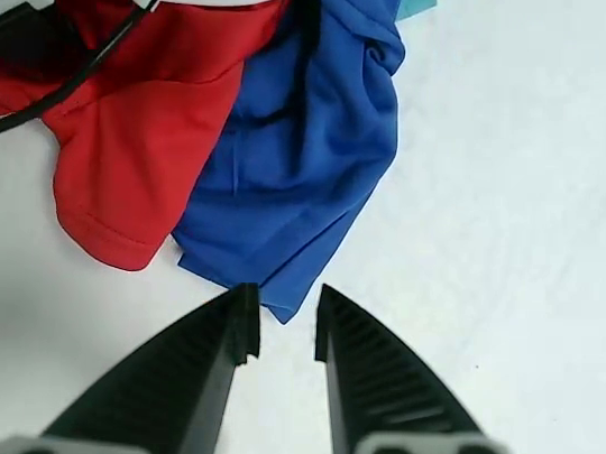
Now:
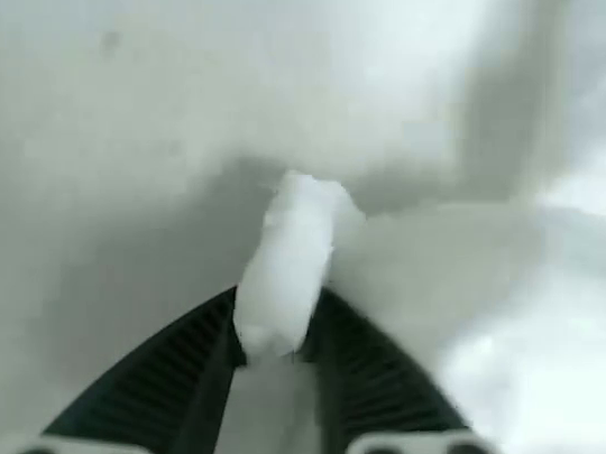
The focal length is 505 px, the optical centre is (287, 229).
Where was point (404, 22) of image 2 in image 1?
out of view
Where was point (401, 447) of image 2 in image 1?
on the gripper
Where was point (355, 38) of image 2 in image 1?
out of view
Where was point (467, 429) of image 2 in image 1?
on the gripper
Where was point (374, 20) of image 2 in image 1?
out of view
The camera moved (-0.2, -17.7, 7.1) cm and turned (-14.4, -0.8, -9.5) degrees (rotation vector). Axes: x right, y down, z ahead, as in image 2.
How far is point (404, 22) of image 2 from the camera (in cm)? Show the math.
In image 1: out of view, so can't triangulate
Estimated depth ~ 10.4 cm
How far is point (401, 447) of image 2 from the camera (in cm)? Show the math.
In image 1: it moves with the camera, so can't triangulate
Estimated depth ~ 7.8 cm
